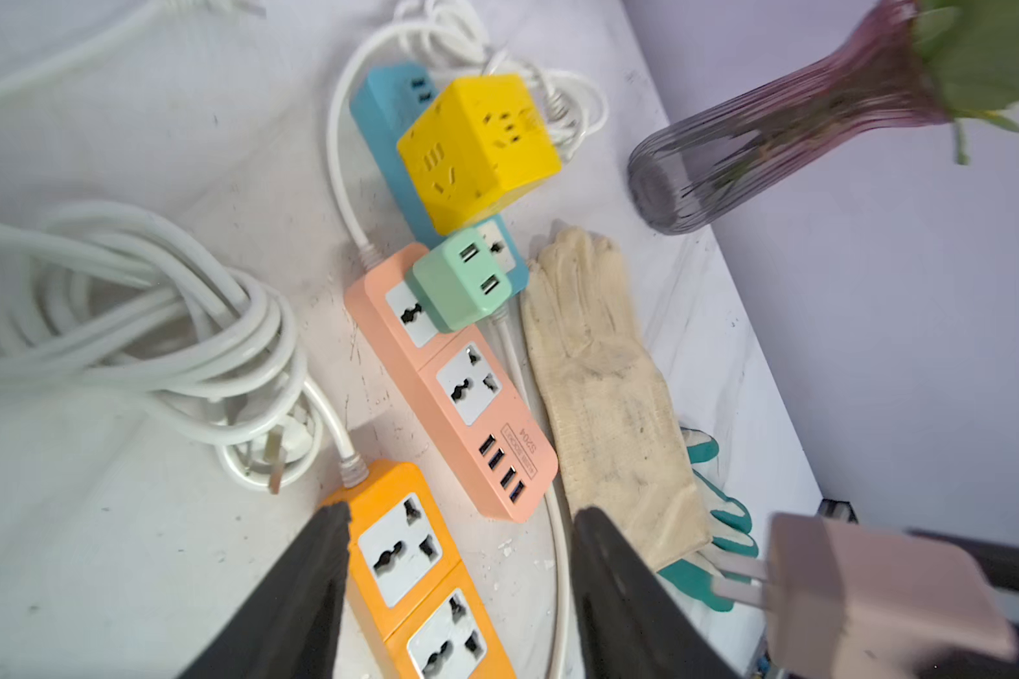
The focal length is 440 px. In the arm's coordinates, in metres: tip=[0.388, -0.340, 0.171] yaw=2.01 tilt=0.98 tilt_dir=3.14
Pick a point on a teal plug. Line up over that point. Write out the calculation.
Teal plug: at (457, 280)
Going straight down, the gripper lands at: (298, 498)
Error right in the picture ≈ 0.044 m
Error up in the picture ≈ 0.091 m
Picture right, in the arm's axes = (cos(yaw), sin(yaw)) = (cos(2.01), sin(2.01)) = (-0.425, 0.905)
Picture up, in the arm's axes = (-sin(yaw), cos(yaw)) = (-0.905, -0.425)
Move = error right × picture right + error up × picture up = 0.044 × (-0.425, 0.905) + 0.091 × (-0.905, -0.425) = (-0.101, 0.001) m
Target = tip + move = (0.388, -0.340) + (-0.101, 0.001) = (0.287, -0.339) m
Length of the move = √((-0.101)² + 0.001²) = 0.101 m
Lined up already (within 0.02 m)? 0.101 ≥ 0.02, so no
